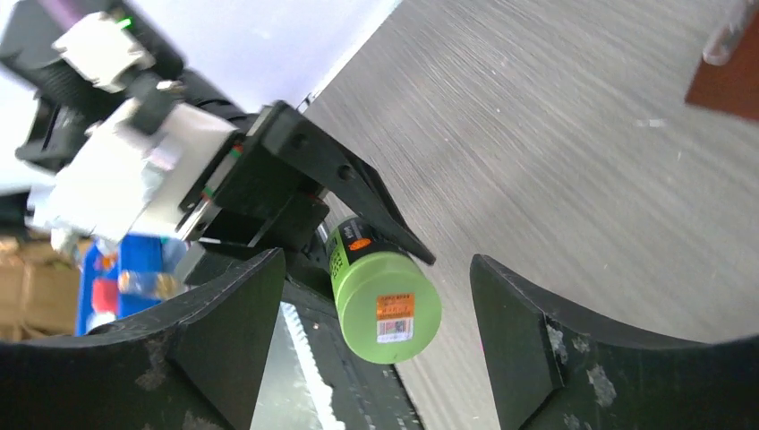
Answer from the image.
The camera sees the green bottle at a depth of 18 cm.
